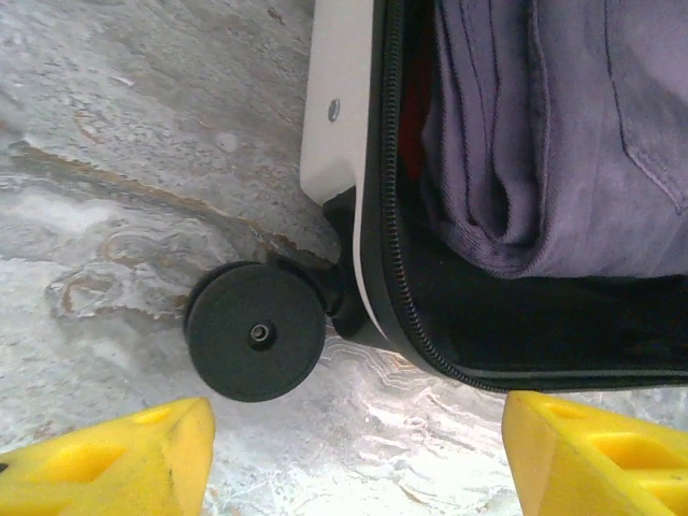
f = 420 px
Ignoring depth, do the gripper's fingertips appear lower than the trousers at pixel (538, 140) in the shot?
yes

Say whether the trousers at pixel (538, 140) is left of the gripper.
no

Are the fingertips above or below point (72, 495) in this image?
above

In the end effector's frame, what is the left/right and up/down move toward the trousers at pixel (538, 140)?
right 3.1 inches / up 1.6 inches

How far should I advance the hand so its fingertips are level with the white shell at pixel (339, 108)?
4.9 inches

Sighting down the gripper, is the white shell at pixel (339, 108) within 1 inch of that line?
no

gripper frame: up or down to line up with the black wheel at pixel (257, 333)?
down

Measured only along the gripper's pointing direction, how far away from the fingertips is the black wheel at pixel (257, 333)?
3.2 inches

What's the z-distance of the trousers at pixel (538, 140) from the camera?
7.1 inches

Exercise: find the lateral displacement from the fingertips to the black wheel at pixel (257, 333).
left 1.6 inches

